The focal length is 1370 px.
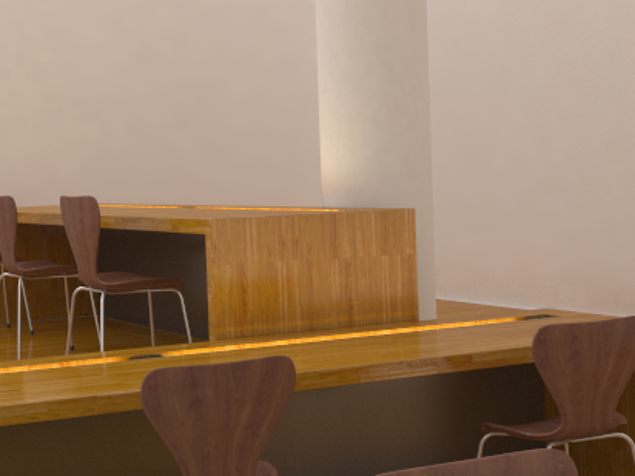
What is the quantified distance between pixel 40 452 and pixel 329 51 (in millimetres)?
1967

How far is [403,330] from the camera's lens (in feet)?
14.5

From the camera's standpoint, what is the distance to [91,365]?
3786mm

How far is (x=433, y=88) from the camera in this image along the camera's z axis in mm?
7657

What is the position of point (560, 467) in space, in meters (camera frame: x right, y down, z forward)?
(0.36, 0.34, 2.07)

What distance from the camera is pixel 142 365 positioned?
3.75 metres

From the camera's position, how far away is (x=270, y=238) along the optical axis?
4372 mm

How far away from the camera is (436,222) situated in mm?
7704

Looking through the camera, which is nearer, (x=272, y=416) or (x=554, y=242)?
(x=272, y=416)

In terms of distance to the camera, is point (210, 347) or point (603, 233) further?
point (603, 233)

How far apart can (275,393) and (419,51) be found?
2.28 m

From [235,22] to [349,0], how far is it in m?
3.32

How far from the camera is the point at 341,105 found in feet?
16.8

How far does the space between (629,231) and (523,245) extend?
31.5 inches

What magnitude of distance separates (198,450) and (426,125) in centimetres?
236

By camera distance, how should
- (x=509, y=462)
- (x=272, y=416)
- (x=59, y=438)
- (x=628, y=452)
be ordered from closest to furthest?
(x=509, y=462) → (x=272, y=416) → (x=59, y=438) → (x=628, y=452)

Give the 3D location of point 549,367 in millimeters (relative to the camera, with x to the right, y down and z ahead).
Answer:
(614, 343, 3644)

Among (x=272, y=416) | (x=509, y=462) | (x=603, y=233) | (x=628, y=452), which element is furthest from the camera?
(x=603, y=233)

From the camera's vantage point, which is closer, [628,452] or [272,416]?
[272,416]

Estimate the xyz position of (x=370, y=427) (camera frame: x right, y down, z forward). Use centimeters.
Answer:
(17, 62, 451)

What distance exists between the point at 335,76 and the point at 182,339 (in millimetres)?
1671

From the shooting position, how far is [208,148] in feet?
27.1

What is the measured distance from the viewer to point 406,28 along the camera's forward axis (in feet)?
16.7
